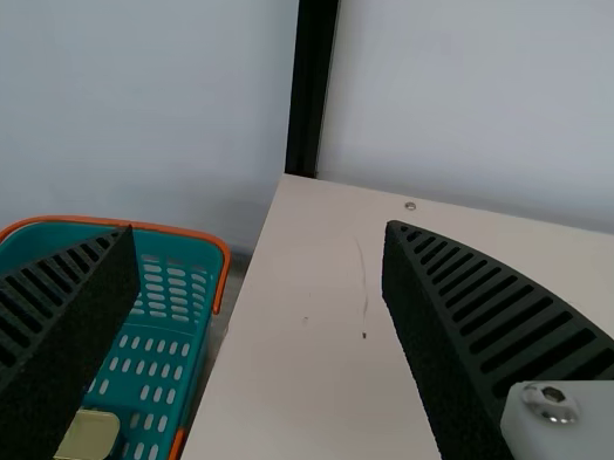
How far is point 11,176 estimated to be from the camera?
2.429 feet

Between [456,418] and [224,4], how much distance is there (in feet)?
1.69

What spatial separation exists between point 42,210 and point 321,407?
652 mm

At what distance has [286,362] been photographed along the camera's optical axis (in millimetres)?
411

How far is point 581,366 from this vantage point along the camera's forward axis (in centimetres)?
8.0

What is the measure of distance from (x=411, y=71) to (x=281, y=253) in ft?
0.84

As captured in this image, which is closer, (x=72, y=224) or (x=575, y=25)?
(x=575, y=25)

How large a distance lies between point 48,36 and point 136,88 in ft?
0.39

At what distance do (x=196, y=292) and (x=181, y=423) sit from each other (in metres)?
0.24

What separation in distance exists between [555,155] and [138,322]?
2.016 feet

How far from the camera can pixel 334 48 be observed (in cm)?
51.6

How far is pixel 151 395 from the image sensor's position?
1.992ft

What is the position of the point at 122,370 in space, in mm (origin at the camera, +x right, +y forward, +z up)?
(-259, 628, -197)

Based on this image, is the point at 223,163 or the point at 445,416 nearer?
the point at 445,416

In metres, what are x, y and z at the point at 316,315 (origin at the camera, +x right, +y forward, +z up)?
(0.009, 0.450, -0.084)

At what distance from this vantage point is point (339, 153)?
61.6 centimetres

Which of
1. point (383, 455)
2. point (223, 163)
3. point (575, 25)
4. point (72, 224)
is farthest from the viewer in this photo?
point (223, 163)

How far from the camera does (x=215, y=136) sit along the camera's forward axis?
625 millimetres

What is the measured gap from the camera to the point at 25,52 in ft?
1.89

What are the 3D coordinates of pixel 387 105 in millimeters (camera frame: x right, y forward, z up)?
(97, 558, 151)

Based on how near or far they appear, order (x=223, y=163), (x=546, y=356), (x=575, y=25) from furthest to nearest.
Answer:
1. (x=223, y=163)
2. (x=575, y=25)
3. (x=546, y=356)

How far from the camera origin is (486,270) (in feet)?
0.34

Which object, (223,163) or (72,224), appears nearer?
(72,224)
